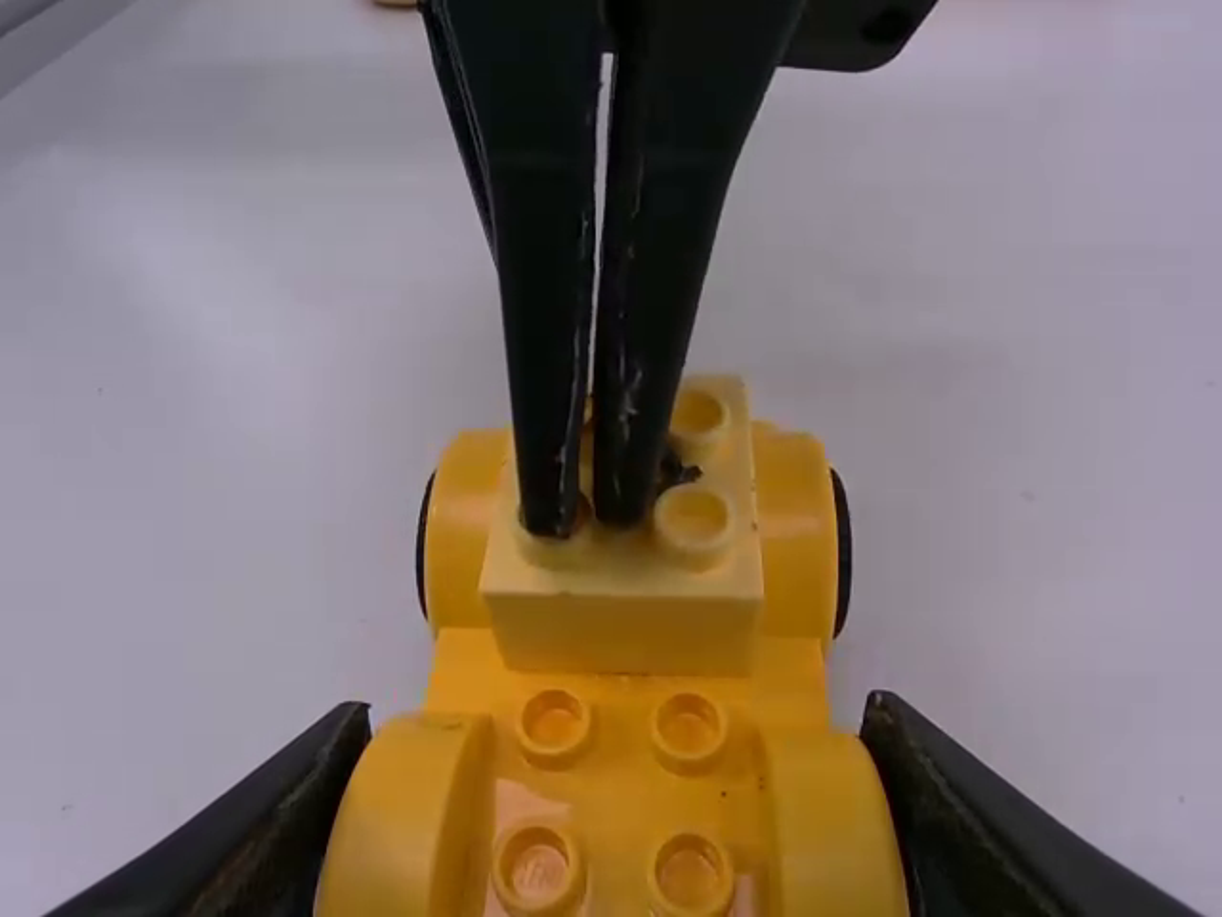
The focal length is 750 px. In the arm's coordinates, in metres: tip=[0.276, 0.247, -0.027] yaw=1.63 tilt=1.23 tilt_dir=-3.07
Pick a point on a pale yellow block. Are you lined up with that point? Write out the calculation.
Pale yellow block: at (625, 616)
Going straight down, the gripper lands at: (618, 742)
Gap right in the picture ≈ 0.001 m
Gap up in the picture ≈ 0.006 m
Picture right, in the arm's axes = (cos(yaw), sin(yaw)) = (cos(1.63), sin(1.63)) = (-0.059, 0.998)
Picture up, in the arm's axes = (-sin(yaw), cos(yaw)) = (-0.998, -0.059)
Move = gap right × picture right + gap up × picture up = 0.001 × (-0.059, 0.998) + 0.006 × (-0.998, -0.059) = (-0.006, 0.001) m
Goal = tip + move = (0.276, 0.247) + (-0.006, 0.001) = (0.270, 0.248) m
Length of the move = √((-0.006)² + 0.001²) = 0.006 m
Lined up (within 0.02 m)? 0.006 < 0.02, so yes
